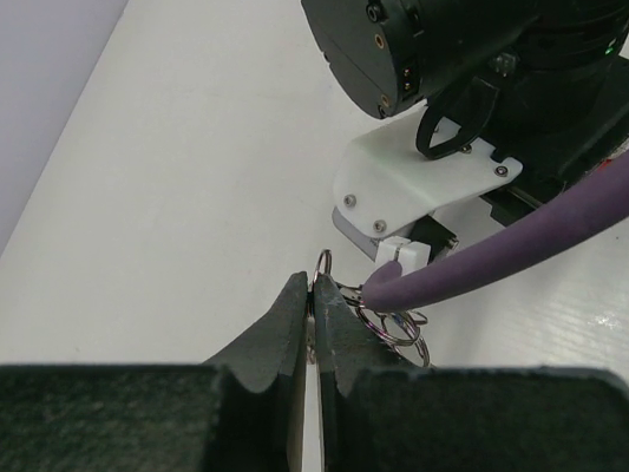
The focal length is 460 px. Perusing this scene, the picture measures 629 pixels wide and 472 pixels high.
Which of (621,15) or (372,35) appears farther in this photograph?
(621,15)

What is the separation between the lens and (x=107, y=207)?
0.526 m

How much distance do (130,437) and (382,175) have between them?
0.598 ft

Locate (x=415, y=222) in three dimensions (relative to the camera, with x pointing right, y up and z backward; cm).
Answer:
(4.4, 0.6, -20.0)

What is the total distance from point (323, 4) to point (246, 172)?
0.993 feet

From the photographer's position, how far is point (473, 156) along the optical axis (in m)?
0.206

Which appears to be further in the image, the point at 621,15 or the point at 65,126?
the point at 65,126

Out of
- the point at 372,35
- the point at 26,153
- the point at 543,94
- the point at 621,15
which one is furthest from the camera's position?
the point at 26,153

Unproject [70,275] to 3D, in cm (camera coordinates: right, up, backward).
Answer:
(-27.5, -4.4, -51.9)

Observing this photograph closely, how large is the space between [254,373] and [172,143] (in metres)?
0.475

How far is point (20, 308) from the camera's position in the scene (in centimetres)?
54.4

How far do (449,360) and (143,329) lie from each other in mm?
287

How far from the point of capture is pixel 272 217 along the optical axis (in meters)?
0.412

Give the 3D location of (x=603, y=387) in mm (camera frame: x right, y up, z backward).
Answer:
(21, -11, -34)

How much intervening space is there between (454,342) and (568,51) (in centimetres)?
19.7

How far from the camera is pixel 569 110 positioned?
0.192 m

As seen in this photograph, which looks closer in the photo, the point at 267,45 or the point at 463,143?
the point at 463,143

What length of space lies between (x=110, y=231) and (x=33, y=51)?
0.874 feet

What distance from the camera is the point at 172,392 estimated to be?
33mm

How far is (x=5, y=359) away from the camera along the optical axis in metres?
0.529

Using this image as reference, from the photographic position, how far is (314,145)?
0.414 m

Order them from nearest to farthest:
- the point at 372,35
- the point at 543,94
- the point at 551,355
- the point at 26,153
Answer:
the point at 372,35, the point at 543,94, the point at 551,355, the point at 26,153

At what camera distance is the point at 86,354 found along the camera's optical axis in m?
0.469
